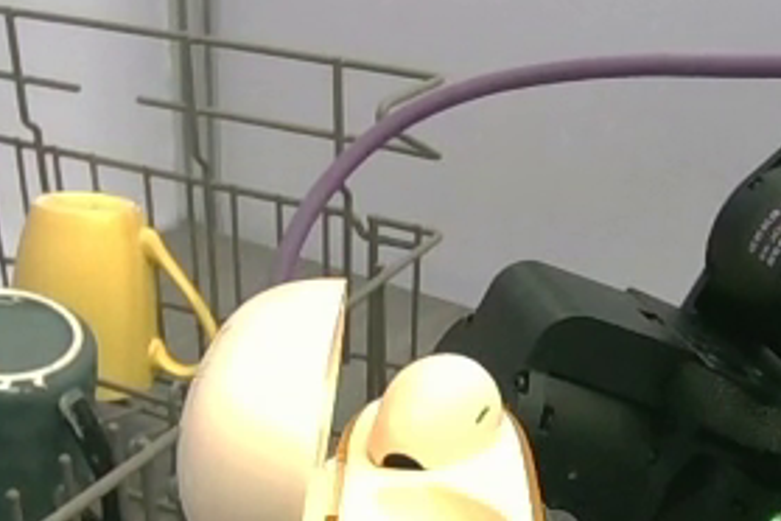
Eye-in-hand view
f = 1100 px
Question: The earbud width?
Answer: 1.3 centimeters

